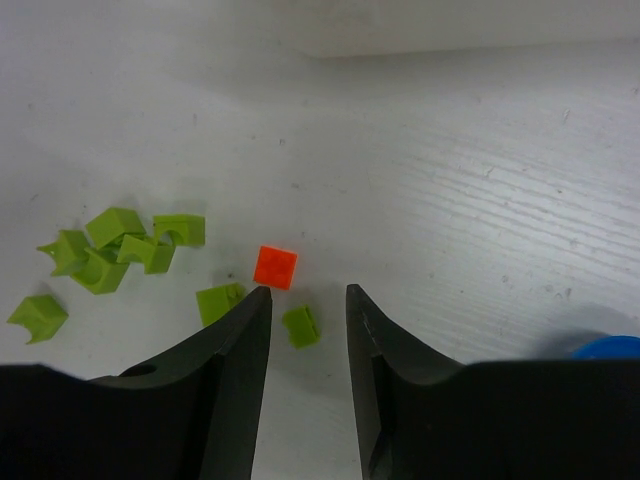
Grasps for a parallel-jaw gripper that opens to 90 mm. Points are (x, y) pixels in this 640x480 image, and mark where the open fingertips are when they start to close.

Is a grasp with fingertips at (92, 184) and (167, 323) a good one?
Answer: Yes

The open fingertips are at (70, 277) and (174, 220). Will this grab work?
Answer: No

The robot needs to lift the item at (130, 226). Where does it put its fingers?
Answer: [[110, 191], [141, 301]]

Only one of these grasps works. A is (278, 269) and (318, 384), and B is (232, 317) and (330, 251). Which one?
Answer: A

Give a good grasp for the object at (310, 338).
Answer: [[267, 338], [339, 311]]

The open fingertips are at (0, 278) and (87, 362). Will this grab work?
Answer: Yes

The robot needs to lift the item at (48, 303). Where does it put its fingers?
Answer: [[20, 332], [65, 299]]

